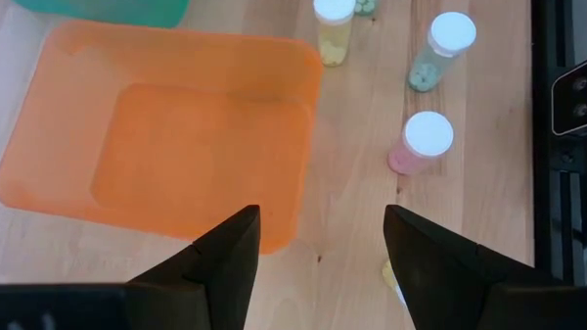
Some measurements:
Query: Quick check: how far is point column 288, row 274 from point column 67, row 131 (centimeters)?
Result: Around 20 cm.
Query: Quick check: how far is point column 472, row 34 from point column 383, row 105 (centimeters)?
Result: Around 8 cm.
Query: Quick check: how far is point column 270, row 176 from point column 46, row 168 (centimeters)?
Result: Around 16 cm.
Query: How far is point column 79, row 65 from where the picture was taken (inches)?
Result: Its depth is about 9 in.
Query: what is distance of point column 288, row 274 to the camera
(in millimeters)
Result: About 226 mm from the camera.
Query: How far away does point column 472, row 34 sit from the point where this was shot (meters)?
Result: Roughly 0.19 m from the viewpoint.
